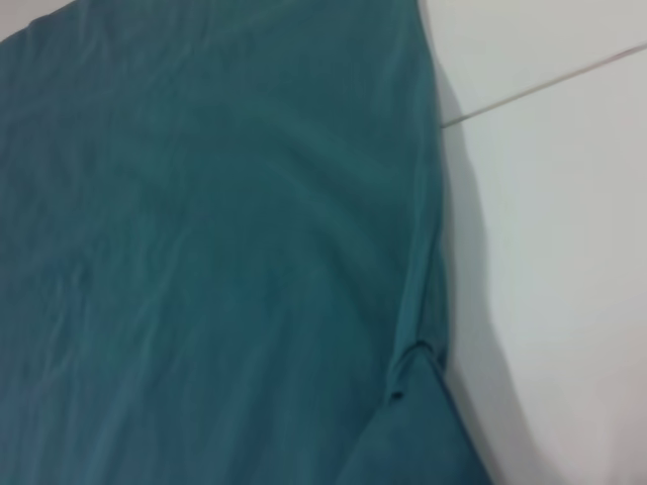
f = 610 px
nearer item, the point at <550, 342> vs the point at <291, 175>	the point at <550, 342>
camera depth of the point at <342, 55>	370mm
nearest pick (the point at <250, 249>, the point at <248, 54>)	the point at <250, 249>
the point at <16, 280> depth (from camera)	406mm
depth reading for the point at <441, 432>	232mm
